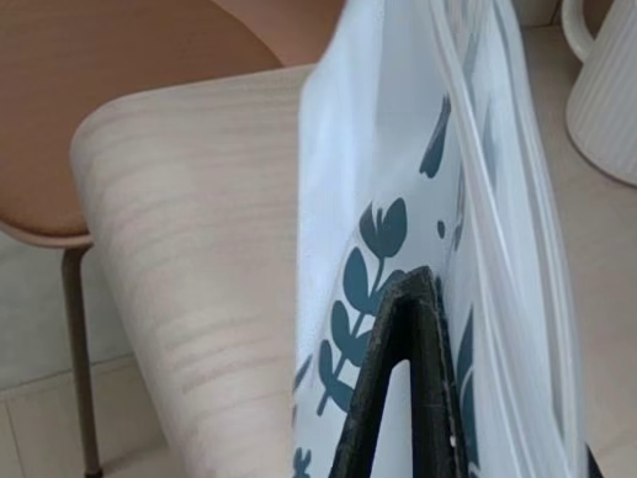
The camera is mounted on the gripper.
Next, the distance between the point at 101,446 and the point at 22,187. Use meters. 0.465 m
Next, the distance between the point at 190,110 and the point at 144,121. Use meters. 0.025 m
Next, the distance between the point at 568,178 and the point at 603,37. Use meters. 0.075 m
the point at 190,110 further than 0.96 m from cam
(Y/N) N
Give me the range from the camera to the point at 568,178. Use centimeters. 43.7 cm
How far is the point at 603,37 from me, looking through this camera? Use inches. 16.4 in
